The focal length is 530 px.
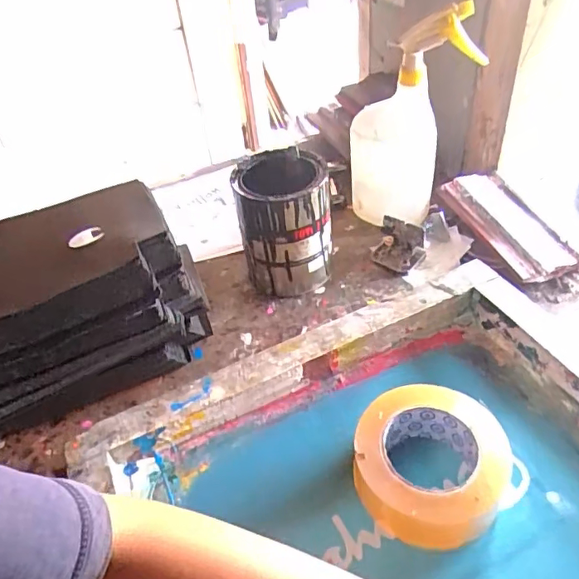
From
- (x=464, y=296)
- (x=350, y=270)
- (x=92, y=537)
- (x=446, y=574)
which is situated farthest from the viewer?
(x=350, y=270)

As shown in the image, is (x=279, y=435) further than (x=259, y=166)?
No

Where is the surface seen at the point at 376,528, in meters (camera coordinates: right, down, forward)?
(0.071, 0.197, 0.433)

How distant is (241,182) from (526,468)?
15.61 inches

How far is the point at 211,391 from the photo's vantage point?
499 millimetres

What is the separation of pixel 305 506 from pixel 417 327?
225 mm

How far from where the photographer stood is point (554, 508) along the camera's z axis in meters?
0.430

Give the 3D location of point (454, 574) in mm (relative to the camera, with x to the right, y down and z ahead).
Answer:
(126, 219, 404)

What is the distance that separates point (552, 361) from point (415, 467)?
16.4cm

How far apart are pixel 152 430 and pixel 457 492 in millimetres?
266

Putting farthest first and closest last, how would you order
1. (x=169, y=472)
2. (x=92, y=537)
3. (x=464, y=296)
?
1. (x=464, y=296)
2. (x=169, y=472)
3. (x=92, y=537)

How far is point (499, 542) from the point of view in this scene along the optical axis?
0.417 meters

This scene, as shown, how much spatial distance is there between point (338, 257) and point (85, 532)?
1.519 feet

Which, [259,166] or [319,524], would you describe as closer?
[319,524]

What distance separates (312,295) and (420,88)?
0.267 metres

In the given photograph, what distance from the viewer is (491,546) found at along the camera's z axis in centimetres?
41.5

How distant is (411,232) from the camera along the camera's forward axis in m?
0.654

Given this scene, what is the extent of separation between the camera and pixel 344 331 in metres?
0.539

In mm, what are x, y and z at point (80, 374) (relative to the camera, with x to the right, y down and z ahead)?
(-200, 82, 505)

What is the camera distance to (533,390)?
527 millimetres

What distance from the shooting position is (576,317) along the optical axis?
57.2cm

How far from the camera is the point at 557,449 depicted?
1.543ft
